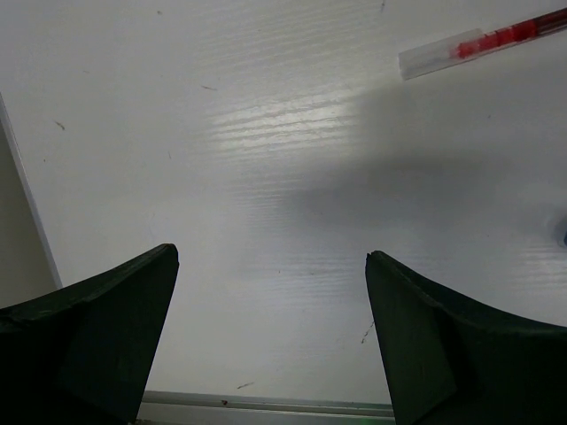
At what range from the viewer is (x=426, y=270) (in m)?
0.225

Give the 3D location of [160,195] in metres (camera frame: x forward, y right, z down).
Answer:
(0.258, -0.091, -0.015)

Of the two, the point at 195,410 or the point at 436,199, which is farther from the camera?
the point at 195,410

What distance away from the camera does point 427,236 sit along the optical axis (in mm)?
219

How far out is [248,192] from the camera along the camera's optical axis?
0.241 m

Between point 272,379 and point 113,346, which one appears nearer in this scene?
point 113,346

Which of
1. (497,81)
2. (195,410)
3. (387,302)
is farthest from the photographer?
(195,410)

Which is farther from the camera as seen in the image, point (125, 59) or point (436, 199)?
point (125, 59)

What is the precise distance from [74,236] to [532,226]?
13.06 inches

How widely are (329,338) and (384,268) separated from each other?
0.153m

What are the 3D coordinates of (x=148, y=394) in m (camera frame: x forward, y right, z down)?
(0.318, -0.125, 0.165)

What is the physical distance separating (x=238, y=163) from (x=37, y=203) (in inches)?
7.27

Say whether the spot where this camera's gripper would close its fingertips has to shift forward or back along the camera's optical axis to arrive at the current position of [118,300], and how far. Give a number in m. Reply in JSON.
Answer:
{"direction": "back", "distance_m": 0.051}

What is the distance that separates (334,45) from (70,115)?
0.199 meters

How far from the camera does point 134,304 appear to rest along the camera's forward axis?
0.109 metres

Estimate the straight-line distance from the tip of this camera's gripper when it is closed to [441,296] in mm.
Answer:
75

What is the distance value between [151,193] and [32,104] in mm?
116

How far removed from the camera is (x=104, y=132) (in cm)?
25.5

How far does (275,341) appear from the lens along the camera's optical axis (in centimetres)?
26.8

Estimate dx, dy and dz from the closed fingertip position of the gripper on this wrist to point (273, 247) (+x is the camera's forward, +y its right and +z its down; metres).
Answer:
(0.097, -0.001, 0.006)

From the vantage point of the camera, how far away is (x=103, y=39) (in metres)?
0.237

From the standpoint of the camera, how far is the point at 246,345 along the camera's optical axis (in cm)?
27.5

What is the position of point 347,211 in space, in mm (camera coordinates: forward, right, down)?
(227, 42, -3)

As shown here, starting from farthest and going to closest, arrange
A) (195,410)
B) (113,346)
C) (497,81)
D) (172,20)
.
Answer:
1. (195,410)
2. (172,20)
3. (497,81)
4. (113,346)

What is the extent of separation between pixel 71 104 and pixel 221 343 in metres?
0.217

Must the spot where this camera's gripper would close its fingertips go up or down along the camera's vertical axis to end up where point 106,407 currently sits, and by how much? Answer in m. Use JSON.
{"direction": "down", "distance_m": 0.036}

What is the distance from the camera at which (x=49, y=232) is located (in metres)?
0.294
